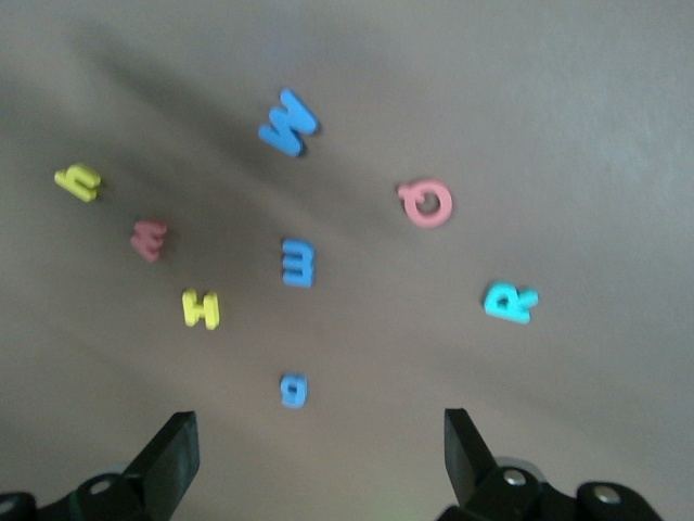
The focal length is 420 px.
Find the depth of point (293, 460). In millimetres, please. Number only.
439
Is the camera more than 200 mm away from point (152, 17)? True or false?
True
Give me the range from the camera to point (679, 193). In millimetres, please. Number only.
269
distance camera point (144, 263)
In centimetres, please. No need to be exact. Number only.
37
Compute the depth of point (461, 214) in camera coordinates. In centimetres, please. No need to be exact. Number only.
30
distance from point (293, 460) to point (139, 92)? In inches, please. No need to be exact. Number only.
15
